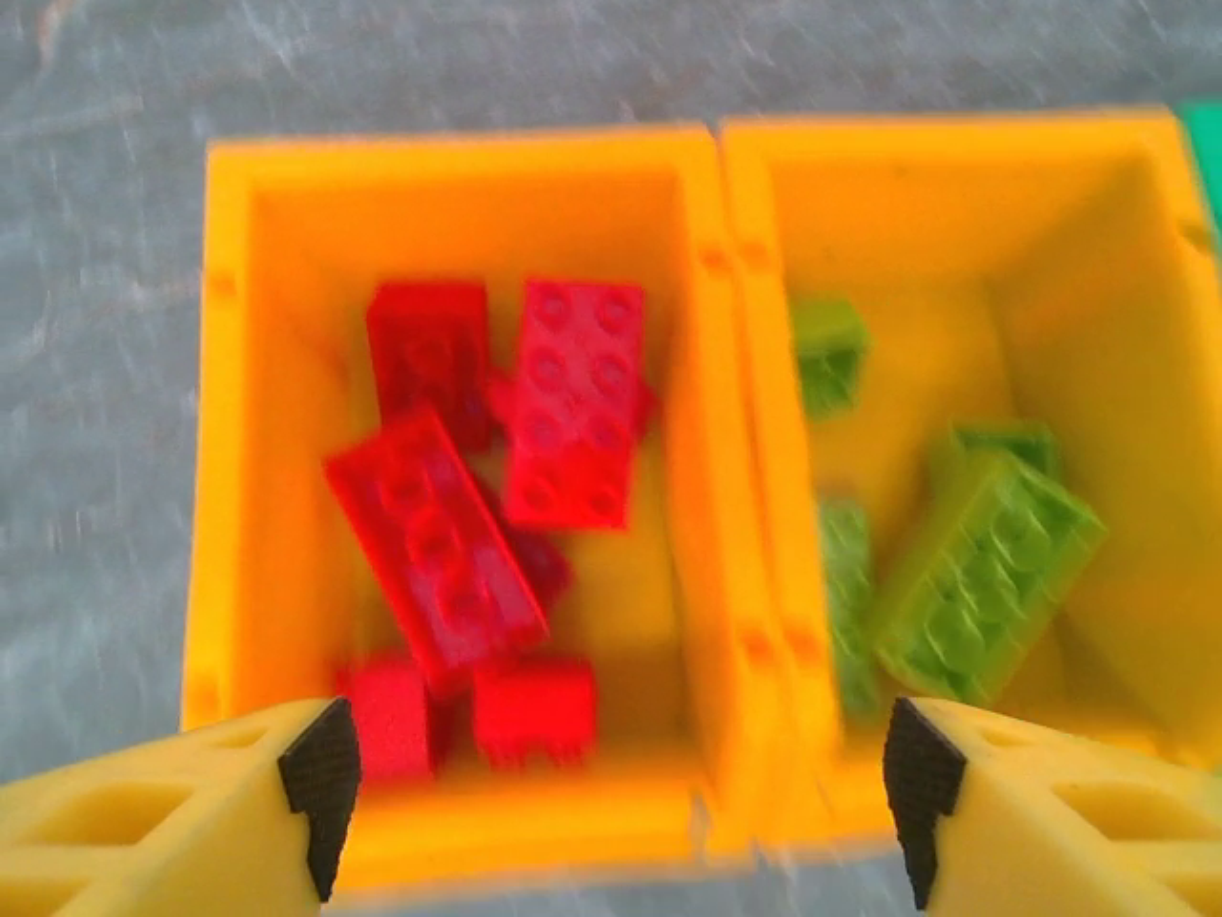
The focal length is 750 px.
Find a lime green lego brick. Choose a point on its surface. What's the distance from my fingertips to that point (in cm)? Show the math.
Where the fingertips would meet: pixel (621, 733), depth ≈ 9.3 cm
Lime green lego brick: pixel (1003, 543), depth ≈ 20.2 cm
Forward = object depth − fingertip depth = 20.2 − 9.3 = 10.9 cm
Right of the fingertips ≈ 10.4 cm
Down from the fingertips ≈ -1.0 cm
Total distance = √(forward² + right² + down²) = √(10.9² + 10.4² + (-1.0)²) = 15.1 cm
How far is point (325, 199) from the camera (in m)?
0.177
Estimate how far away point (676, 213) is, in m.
0.182
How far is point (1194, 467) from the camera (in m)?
0.181
